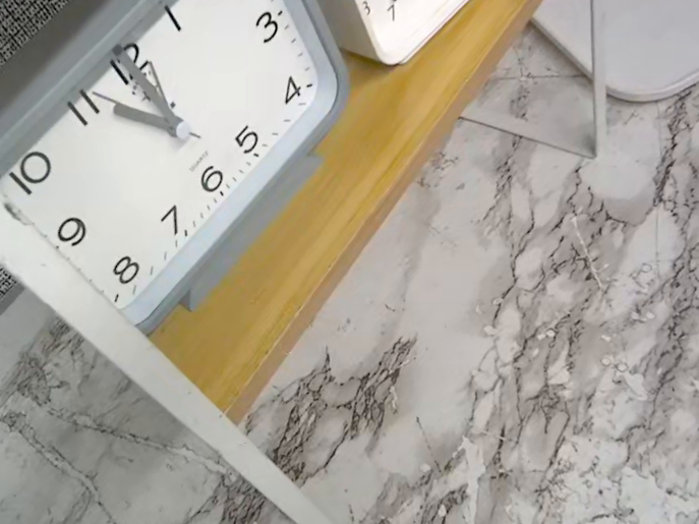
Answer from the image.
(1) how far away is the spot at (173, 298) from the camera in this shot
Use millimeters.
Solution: About 268 mm.
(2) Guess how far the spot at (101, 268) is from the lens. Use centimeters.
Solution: About 24.3 cm.
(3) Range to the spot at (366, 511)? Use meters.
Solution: About 0.374 m.
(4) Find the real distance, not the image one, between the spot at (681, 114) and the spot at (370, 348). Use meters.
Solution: About 0.237 m.
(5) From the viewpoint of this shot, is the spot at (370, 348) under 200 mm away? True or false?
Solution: False.
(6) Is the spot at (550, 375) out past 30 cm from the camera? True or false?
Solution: True.
